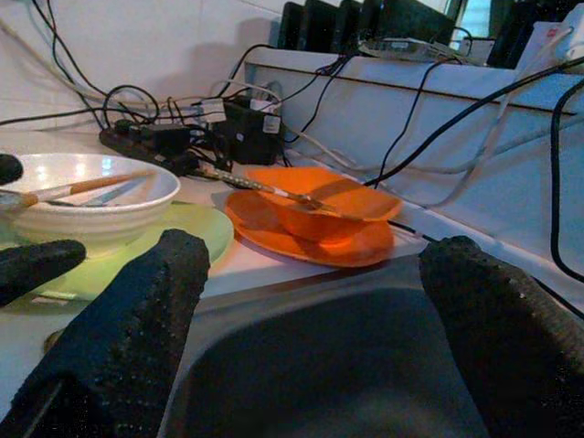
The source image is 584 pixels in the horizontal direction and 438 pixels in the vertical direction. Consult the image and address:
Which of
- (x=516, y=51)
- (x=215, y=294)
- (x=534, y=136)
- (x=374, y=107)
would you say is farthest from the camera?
(x=374, y=107)

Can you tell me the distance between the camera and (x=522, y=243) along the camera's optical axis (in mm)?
430

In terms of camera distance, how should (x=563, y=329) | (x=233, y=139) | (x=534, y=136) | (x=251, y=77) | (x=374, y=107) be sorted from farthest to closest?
1. (x=251, y=77)
2. (x=233, y=139)
3. (x=374, y=107)
4. (x=534, y=136)
5. (x=563, y=329)

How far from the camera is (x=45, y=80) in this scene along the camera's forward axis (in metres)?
0.693

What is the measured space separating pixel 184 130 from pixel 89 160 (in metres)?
0.248

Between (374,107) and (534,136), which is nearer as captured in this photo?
(534,136)

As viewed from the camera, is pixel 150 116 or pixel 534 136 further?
pixel 150 116

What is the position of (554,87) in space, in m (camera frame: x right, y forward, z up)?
(0.273, 0.378, 0.137)

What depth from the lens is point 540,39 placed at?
0.444 m

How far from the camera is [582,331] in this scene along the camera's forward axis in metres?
0.064

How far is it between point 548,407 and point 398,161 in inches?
20.06

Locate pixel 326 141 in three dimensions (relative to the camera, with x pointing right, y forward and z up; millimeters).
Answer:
(65, 686, 145)

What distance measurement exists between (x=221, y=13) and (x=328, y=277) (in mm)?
716

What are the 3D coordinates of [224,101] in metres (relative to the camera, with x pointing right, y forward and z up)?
(-0.143, 0.775, 0.250)

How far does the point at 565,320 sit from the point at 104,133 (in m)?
0.771

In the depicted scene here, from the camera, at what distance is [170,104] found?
0.827 meters

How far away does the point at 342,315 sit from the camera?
35.8cm

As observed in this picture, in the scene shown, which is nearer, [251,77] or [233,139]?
[233,139]

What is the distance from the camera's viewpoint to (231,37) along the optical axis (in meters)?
0.854

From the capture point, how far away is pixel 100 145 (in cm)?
69.0

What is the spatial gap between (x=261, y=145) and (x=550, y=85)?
494mm

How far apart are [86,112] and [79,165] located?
1.481ft

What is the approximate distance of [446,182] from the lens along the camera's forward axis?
1.626 ft
